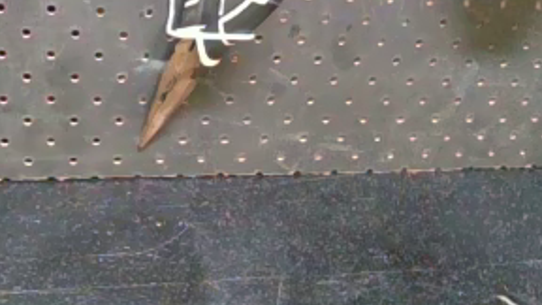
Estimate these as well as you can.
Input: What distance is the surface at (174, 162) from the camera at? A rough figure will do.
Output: 37 cm.
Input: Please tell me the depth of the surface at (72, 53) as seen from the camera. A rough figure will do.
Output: 32 cm.
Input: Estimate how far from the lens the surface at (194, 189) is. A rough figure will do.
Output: 37 cm.
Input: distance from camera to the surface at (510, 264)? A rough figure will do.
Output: 37 cm.
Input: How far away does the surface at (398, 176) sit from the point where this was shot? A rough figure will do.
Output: 42 cm.
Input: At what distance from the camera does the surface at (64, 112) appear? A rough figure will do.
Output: 33 cm.
